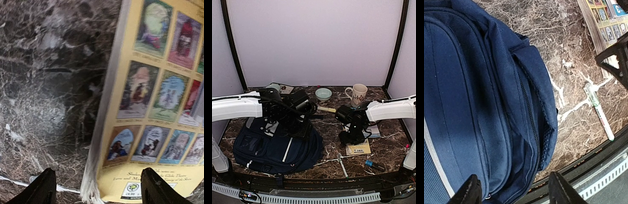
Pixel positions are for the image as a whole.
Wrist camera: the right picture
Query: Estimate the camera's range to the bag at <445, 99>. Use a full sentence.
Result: From the lens, the bag at <445, 99> is about 14.5 centimetres away.
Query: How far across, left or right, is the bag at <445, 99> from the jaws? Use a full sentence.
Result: The arm's lateral step to align the jaws with the bag at <445, 99> is 6.5 centimetres left.
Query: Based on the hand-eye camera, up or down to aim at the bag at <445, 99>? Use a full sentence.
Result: To be aimed dead at the bag at <445, 99>, I should move in my camera view up.
